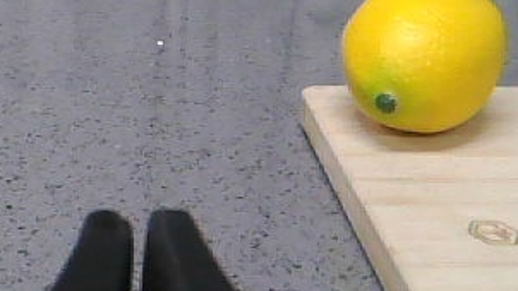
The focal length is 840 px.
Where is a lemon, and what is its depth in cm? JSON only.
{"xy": [426, 38], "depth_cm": 34.4}
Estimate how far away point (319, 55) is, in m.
0.530
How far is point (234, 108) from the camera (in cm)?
44.6
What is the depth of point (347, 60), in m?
0.368
